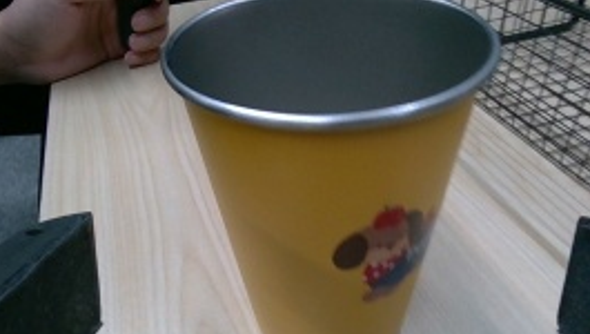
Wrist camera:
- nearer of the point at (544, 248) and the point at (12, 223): the point at (544, 248)
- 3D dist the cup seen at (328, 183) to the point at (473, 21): 6.3 cm
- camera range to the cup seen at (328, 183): 10.8 cm
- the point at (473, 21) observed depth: 13.2 cm
